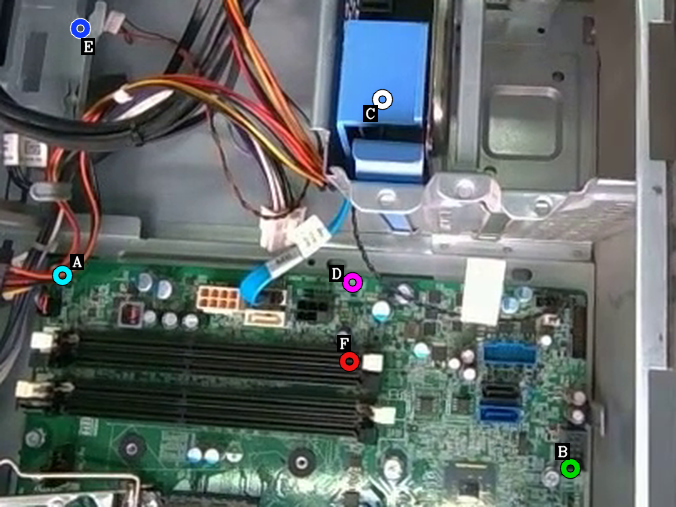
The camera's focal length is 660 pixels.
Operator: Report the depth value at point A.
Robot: 11.6 inches
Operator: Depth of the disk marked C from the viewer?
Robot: 6.2 inches
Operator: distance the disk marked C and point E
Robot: 7.2 inches
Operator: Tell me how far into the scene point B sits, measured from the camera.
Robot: 10.7 inches
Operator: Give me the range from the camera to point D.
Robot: 11.7 inches
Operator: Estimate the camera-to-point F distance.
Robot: 11.3 inches
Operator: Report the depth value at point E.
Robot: 11.2 inches
